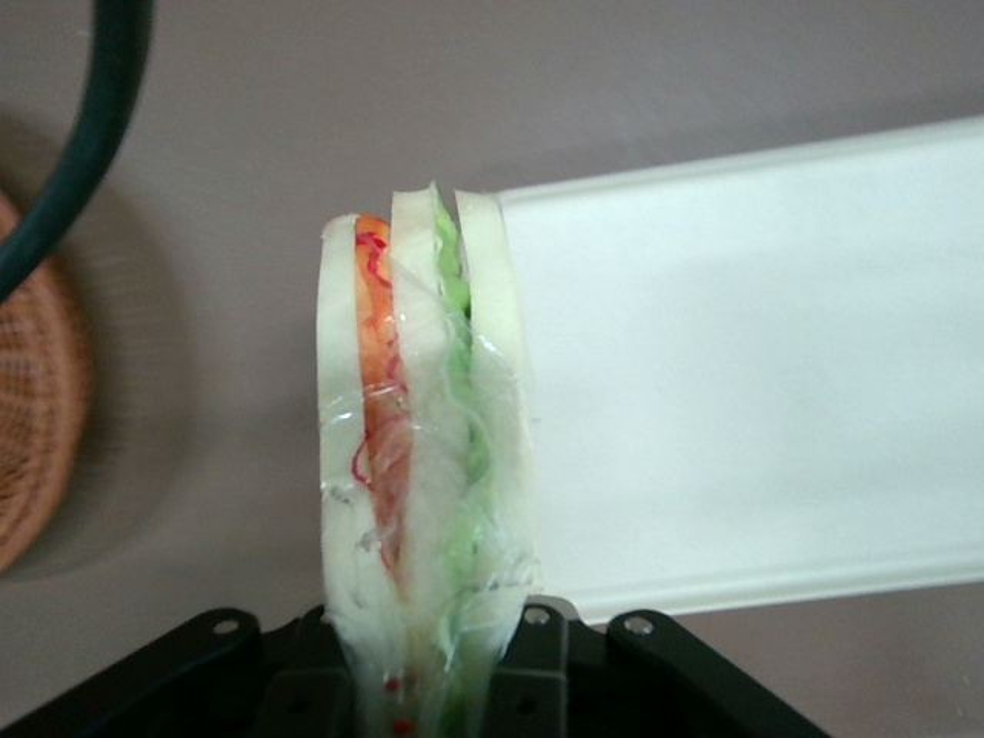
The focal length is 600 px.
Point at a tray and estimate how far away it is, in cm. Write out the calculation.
Pixel: (769, 369)
Edges: (742, 155), (790, 600)
Size in pixels = sqrt((790 - 742)**2 + (600 - 155)**2) = 448 px
True size ~ 27.3 cm
Depth = focal length * true size / size in pixels = 600 * 27.3 / 448 = 36.6 cm
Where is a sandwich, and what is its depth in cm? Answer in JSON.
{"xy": [423, 446], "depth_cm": 12.4}
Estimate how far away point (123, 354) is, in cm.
35.7
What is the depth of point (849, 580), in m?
0.373
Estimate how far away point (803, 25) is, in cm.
31.5
